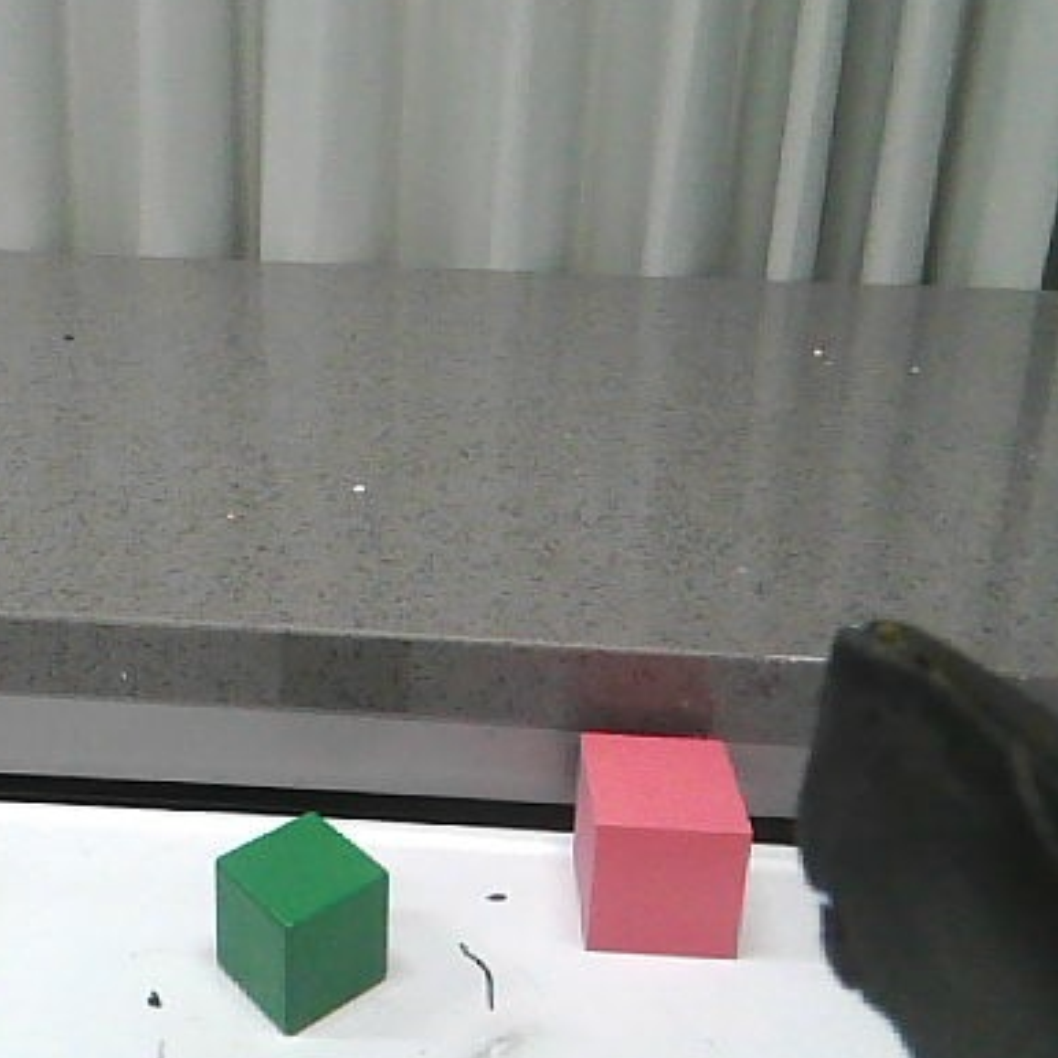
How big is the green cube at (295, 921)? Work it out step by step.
Real span ≈ 7.4 cm
Edges: (222, 966), (382, 870)
Span in pixels = √((382 − 222)² + (966 − 870)²) = 187 px
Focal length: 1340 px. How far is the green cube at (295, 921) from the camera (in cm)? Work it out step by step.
Depth = focal length × real span / span in pixels = 1340 × 7.4 / 187 = 53.0 cm
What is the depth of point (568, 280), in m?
1.14
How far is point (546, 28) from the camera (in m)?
1.11
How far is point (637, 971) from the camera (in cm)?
52.6
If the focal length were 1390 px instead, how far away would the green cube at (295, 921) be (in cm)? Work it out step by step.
Depth = focal length × real span / span in pixels = 1390 × 7.4 / 187 = 55.0 cm
